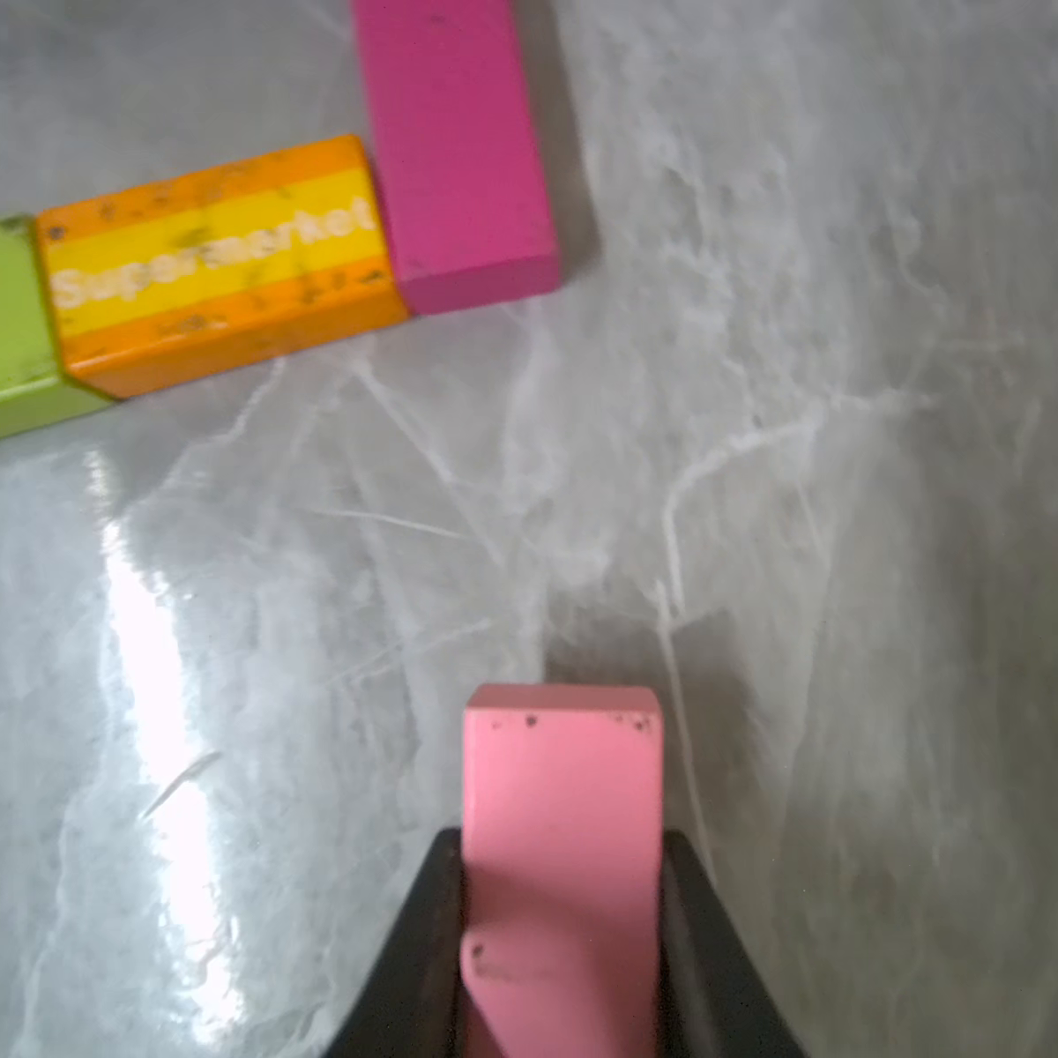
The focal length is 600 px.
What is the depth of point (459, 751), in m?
0.113
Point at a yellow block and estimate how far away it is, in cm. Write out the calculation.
Pixel: (228, 266)
Opposite edges: (52, 313), (382, 227)
Apparent size = √((382 − 52)² + (313 − 227)²) = 341 px
Real size ≈ 5.8 cm
Depth = focal length × real size / apparent size = 600 × 5.8 / 341 = 10.2 cm
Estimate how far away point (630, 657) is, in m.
0.115
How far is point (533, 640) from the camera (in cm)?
11.5
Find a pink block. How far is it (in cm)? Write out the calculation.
Pixel: (563, 747)
Opposite edges: (466, 871), (660, 873)
Apparent size = √((660 − 466)² + (873 − 871)²) = 194 px
Real size ≈ 2.7 cm
Depth = focal length × real size / apparent size = 600 × 2.7 / 194 = 8.4 cm
